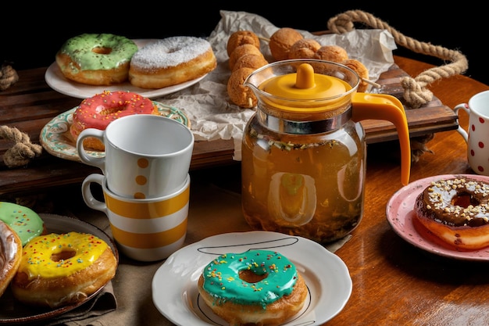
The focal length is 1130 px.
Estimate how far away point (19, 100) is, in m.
1.499
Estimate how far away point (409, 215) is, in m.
1.280
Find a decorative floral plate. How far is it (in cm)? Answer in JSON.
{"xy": [67, 144], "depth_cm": 133.1}
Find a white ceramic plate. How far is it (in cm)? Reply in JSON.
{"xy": [91, 91], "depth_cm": 149.4}
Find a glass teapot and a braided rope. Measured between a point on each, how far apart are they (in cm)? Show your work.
Glass teapot: pixel (312, 148), depth ≈ 121.1 cm
Braided rope: pixel (422, 79), depth ≈ 146.7 cm
Difference in the image plane ≈ 18.4 cm
Depth difference = 146.7 - 121.1 = 25.6 cm
Straight-line distance = √(difference in the image plane² + depth difference²) = √(18.4² + 25.6²) = 31.5 cm
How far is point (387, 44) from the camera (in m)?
1.574
